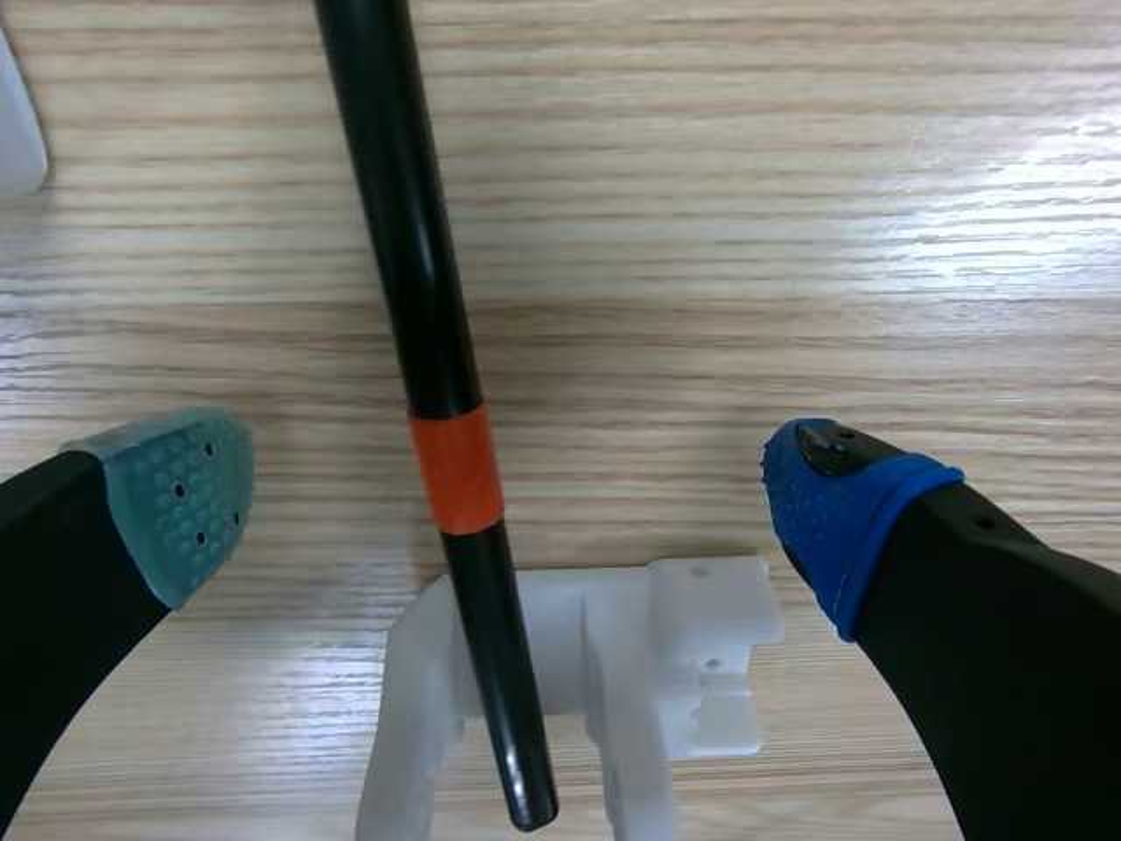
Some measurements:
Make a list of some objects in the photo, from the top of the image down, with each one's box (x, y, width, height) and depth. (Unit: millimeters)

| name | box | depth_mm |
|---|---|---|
| black rod | [315, 0, 242, 830] | 86 |
| white plastic object | [356, 557, 427, 284] | 145 |

